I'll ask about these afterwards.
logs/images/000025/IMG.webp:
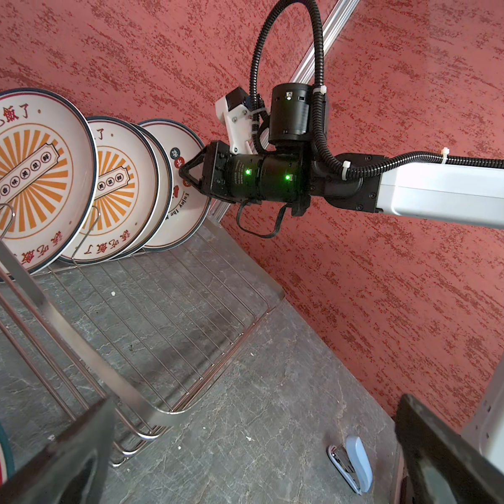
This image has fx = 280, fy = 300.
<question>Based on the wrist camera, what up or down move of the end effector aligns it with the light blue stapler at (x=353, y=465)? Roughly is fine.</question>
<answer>33 centimeters down</answer>
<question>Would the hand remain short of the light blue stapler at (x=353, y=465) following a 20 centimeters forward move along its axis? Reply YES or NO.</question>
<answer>NO</answer>
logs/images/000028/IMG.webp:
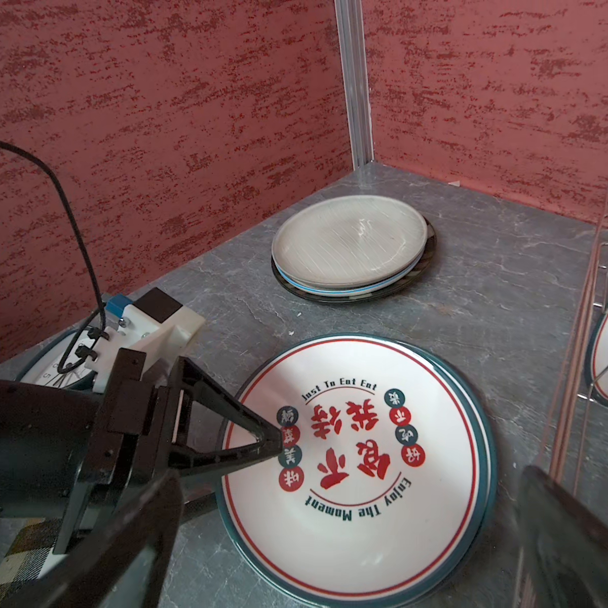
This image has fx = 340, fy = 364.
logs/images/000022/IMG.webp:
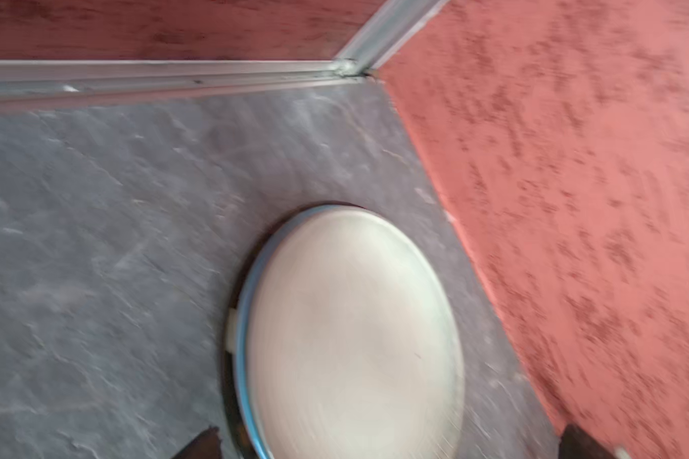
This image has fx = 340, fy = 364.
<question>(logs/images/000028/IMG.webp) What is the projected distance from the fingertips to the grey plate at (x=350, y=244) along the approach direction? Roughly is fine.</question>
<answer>38 centimeters</answer>
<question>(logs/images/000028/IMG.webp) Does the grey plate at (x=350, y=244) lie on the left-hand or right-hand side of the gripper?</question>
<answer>right</answer>
